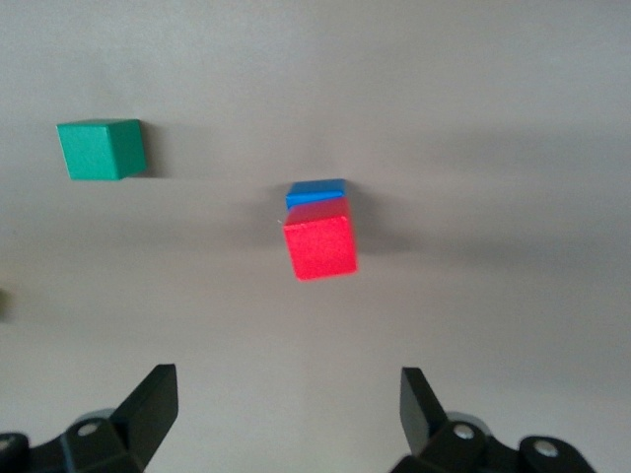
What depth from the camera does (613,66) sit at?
301 millimetres

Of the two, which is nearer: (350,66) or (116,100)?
(350,66)

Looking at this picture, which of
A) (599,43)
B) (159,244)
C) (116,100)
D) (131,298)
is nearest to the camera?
(599,43)

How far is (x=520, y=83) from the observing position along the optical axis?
0.312 meters

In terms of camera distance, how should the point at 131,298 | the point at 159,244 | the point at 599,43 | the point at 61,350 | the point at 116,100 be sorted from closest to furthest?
1. the point at 599,43
2. the point at 116,100
3. the point at 159,244
4. the point at 131,298
5. the point at 61,350

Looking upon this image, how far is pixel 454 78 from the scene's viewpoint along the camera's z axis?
0.316 metres

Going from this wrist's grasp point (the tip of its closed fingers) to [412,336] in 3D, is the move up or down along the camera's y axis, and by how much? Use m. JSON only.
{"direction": "down", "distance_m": 0.047}

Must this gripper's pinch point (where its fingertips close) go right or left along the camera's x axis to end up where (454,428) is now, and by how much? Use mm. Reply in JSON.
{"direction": "right", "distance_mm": 49}

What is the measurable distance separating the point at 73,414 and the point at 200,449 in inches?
7.09

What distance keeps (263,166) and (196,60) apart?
107mm

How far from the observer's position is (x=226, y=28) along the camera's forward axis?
319mm

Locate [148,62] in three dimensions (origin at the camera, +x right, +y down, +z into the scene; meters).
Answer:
(-0.150, -0.156, 0.336)

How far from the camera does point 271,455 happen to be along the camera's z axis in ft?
1.659

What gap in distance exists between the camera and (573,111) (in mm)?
316

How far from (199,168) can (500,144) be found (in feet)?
0.906

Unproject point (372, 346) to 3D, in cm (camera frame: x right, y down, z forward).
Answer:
(6.0, 12.0, 42.4)

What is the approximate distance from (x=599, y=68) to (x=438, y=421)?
12.93 inches

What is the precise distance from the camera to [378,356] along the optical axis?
42.8 centimetres

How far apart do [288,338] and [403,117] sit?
26.3 cm

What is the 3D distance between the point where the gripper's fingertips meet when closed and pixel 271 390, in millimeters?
328

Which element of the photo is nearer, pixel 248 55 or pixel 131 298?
pixel 248 55

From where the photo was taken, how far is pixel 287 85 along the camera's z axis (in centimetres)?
33.1

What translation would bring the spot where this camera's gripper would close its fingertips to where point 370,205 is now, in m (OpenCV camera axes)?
(0.060, -0.091, 0.200)

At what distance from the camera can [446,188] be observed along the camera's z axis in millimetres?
350

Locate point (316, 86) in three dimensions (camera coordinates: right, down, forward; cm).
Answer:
(-0.1, -13.1, 32.9)

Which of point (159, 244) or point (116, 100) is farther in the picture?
point (159, 244)

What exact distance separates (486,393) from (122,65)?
504 millimetres
